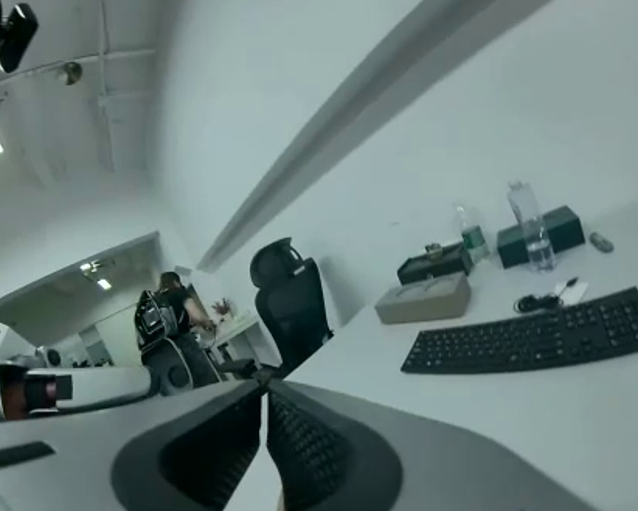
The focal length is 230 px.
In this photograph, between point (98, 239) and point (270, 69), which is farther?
point (98, 239)

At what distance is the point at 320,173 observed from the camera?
109.2 centimetres

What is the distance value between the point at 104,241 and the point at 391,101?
9.768 feet

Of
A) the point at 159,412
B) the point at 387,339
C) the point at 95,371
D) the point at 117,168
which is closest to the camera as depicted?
the point at 159,412

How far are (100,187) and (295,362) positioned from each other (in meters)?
3.07

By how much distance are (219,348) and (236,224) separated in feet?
3.63

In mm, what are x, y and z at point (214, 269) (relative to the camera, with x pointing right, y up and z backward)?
(-1175, -155, -2475)

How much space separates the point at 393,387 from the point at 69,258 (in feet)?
10.19

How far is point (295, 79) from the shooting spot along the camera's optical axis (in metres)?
0.79

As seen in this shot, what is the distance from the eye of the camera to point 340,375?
54.3 cm

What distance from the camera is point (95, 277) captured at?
272.4 centimetres

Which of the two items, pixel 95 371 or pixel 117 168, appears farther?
pixel 117 168

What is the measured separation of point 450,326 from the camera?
0.52 meters

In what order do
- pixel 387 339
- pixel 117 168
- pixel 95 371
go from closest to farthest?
pixel 95 371
pixel 387 339
pixel 117 168

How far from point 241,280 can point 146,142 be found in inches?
77.68

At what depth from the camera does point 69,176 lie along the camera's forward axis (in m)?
1.76

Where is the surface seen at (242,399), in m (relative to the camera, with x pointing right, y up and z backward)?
(-0.030, -0.062, -0.086)

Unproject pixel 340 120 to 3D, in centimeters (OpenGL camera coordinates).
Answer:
(10.5, 55.5, -91.0)

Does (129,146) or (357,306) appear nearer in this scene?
(357,306)

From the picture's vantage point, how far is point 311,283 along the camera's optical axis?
1.15 m

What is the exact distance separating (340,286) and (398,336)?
0.71m

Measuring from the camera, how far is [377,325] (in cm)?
71.5

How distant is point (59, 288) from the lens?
2246 mm
